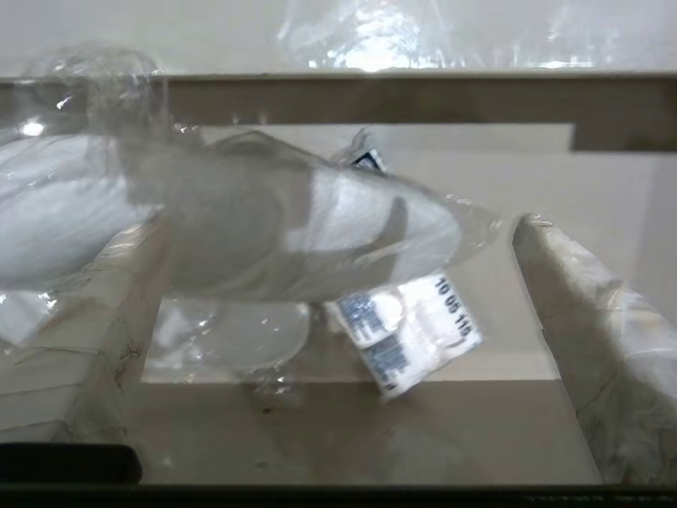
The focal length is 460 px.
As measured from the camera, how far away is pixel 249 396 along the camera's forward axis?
0.402 metres

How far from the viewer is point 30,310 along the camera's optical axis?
346mm

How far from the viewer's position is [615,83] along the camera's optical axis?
1.186ft

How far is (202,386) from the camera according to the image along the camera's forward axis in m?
0.408

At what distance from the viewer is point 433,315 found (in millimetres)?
367

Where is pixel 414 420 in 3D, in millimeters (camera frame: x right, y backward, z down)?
(63, -388, 142)

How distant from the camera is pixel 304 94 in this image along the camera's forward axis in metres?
0.350

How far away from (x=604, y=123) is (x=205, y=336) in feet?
1.196

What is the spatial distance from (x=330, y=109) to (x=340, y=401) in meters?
0.251

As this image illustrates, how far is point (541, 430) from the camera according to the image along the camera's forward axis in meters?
0.380

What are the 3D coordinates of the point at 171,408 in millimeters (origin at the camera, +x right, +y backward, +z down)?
(-148, -386, 136)

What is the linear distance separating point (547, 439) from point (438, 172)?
0.767ft

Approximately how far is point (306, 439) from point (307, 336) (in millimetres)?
84

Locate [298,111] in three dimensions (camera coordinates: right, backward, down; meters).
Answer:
(-0.033, -0.354, -0.112)

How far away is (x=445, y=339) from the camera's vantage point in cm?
37.3

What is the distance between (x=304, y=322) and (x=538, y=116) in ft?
0.824

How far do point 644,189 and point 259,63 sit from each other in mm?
329

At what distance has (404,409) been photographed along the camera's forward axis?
397 millimetres
